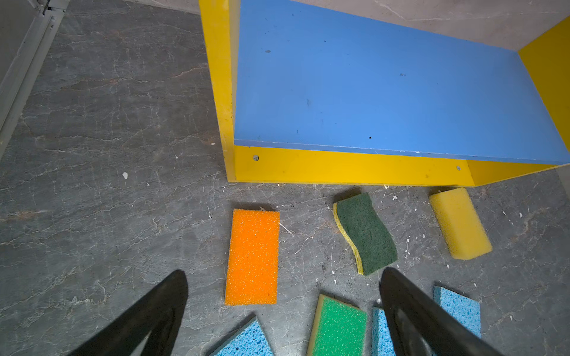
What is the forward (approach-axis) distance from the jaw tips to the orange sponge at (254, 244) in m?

0.145 meters

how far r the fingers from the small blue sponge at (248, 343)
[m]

0.224 meters

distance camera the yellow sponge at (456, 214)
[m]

0.364 meters

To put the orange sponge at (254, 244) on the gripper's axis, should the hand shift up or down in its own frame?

down

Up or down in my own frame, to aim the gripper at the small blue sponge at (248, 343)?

down

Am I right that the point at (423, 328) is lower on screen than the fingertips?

yes

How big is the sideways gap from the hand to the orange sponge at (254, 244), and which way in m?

0.043 meters left

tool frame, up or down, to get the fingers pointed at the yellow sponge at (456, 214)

down

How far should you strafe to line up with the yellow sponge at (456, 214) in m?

0.313 meters right

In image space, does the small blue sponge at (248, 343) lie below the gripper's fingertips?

yes

